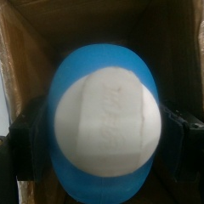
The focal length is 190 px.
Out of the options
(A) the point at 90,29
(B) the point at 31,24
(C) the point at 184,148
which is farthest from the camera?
(A) the point at 90,29

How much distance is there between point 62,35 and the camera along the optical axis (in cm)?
16.4

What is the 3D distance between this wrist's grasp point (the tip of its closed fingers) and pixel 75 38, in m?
0.101

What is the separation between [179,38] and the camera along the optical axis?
0.109m

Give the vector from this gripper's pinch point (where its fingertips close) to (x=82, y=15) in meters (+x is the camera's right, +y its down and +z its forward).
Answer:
(-0.011, -0.071, 0.021)

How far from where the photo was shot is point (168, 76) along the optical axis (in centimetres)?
12.3

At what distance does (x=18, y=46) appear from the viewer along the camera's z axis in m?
0.101

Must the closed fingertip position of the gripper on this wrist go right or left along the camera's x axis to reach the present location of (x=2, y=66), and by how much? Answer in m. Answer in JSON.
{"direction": "left", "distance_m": 0.047}

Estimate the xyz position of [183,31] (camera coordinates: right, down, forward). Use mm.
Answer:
(43, -38, 104)

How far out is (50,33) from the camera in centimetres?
15.2

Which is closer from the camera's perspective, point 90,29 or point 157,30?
point 157,30

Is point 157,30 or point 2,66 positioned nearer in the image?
point 2,66

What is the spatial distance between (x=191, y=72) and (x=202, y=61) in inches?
0.41

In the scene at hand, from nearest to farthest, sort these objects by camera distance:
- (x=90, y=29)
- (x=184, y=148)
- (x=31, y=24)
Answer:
(x=184, y=148)
(x=31, y=24)
(x=90, y=29)

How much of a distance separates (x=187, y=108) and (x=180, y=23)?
47mm

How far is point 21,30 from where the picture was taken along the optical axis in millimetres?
108

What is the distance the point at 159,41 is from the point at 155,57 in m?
0.013

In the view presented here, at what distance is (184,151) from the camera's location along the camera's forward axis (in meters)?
0.076

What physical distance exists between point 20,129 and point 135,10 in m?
0.129

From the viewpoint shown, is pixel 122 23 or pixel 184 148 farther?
pixel 122 23

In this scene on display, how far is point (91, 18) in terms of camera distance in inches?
5.63

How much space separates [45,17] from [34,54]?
0.087ft

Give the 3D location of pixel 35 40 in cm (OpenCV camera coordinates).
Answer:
(-5.0, -4.6, 13.2)

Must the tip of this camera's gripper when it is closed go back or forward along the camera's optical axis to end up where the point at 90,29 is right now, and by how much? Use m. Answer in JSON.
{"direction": "forward", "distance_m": 0.054}

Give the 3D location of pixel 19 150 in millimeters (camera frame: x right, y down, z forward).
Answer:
(-31, 18, 66)

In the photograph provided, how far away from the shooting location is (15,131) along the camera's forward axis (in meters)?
0.064

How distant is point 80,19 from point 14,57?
68 mm
